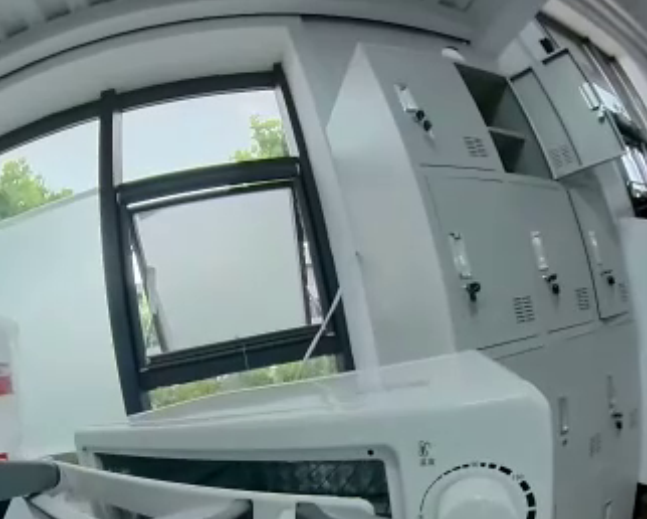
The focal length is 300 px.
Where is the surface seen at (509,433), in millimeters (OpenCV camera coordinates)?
(85, 69, 110)

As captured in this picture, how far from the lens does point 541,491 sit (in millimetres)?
97

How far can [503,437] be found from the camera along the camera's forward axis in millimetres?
111

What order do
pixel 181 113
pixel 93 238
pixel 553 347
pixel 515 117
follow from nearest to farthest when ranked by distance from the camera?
pixel 553 347 → pixel 515 117 → pixel 93 238 → pixel 181 113

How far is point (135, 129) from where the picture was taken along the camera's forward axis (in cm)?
149.0

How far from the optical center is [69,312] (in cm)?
109.1

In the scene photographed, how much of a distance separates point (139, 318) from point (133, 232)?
1.464ft

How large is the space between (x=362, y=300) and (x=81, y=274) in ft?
4.13

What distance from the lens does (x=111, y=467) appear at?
0.22m

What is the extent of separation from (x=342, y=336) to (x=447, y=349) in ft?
2.16

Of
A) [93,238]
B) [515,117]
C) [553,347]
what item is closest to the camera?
[553,347]

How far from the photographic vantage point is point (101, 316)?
112.3 cm

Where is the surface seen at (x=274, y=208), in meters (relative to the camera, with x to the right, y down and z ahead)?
(-0.240, -0.260, 1.546)

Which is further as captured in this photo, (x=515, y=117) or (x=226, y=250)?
(x=226, y=250)

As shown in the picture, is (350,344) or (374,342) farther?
(350,344)

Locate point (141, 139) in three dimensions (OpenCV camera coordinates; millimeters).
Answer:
(-924, -691, 1477)

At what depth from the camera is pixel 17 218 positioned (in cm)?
116.5

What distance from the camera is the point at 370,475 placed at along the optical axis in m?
0.14

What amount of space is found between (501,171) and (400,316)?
0.50 metres

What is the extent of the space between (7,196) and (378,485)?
2.10 meters

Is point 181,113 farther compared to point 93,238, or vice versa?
point 181,113

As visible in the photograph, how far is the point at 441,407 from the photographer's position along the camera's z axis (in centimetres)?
12.7

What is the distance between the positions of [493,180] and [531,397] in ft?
2.78
